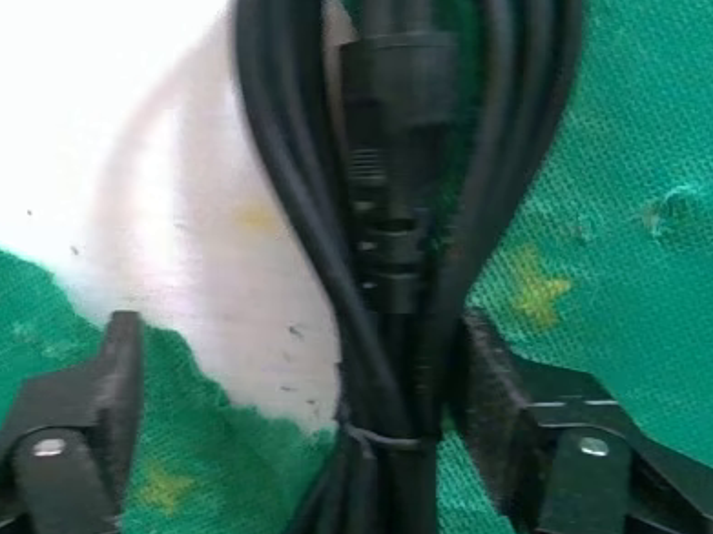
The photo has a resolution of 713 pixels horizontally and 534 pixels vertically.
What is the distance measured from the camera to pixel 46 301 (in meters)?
0.179

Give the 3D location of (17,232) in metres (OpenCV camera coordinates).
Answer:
(-0.078, -0.008, 0.174)

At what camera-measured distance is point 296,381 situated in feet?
0.592

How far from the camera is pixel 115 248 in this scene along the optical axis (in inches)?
6.85

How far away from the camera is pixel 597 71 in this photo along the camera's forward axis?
0.169 metres

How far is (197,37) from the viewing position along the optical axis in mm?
166

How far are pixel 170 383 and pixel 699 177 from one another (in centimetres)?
12.2

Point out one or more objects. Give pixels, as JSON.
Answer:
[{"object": "bundled power cord", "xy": [394, 186]}]

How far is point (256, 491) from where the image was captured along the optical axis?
0.620ft

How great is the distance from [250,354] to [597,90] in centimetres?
9.1

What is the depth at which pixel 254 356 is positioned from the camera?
17.8 cm

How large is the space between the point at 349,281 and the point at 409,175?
0.074 ft

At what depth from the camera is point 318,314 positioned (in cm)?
17.8

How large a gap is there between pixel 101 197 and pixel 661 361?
5.08 inches

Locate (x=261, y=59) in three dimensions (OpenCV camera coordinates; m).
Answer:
(-0.018, -0.037, 0.145)
